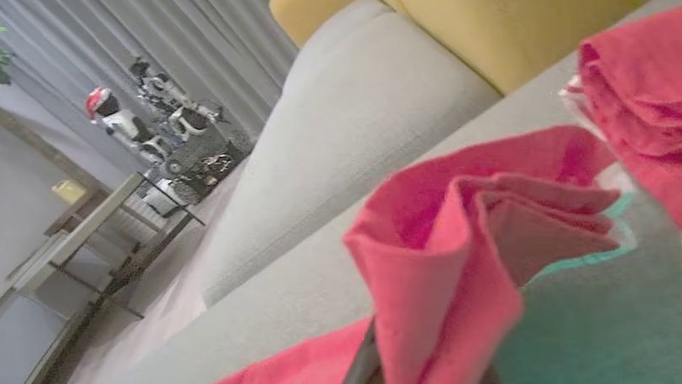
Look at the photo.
1. between pixel 226,364 and pixel 348,79 which is further from camera
pixel 348,79
2. Depth to pixel 309,145, please. Use cm. Digits only.
71.7
3. Check: pixel 85,107 nearer than 160 centimeters to camera?
No.
